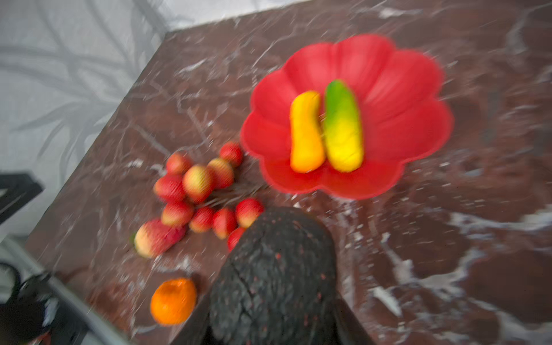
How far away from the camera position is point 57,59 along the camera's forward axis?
512 millimetres

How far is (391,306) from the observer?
0.638 feet

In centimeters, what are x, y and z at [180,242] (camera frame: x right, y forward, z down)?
(-14.0, 30.7, 10.2)

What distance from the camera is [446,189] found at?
221 mm

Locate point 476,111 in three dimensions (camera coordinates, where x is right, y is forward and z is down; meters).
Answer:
(0.262, 0.245, -0.073)

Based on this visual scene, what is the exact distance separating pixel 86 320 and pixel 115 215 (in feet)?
0.52

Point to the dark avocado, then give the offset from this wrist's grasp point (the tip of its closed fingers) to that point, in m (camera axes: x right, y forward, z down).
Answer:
(275, 277), offset (0.003, -0.034, -0.020)

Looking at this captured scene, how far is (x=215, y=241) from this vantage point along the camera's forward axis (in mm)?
287

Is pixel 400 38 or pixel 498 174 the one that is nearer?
pixel 498 174

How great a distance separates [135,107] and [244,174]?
42.6 cm

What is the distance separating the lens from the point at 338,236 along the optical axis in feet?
0.78

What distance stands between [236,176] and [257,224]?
0.838ft

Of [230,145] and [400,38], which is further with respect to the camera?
[400,38]

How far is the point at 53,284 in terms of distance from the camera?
0.35m

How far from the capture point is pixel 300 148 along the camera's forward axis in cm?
25.3

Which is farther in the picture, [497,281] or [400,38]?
[400,38]

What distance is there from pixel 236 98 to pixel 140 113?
0.948 ft

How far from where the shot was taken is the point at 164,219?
25.5 centimetres
